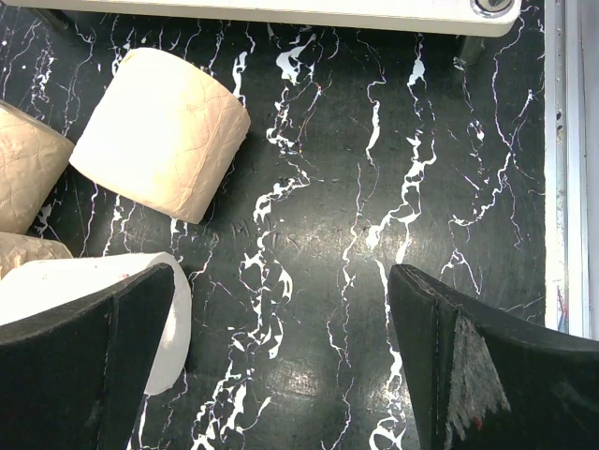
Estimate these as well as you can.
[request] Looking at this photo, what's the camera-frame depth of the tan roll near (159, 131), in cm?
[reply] Maybe 27.2 cm.
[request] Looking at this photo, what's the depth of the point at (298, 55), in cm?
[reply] The camera is 37.1 cm from the point at (298, 55).
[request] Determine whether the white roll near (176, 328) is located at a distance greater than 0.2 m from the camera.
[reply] Yes
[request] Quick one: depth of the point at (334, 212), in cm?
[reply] The depth is 33.7 cm.
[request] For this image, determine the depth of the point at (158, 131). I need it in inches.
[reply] Its depth is about 10.7 in.
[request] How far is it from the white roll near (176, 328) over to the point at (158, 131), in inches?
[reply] Just about 6.5 in.
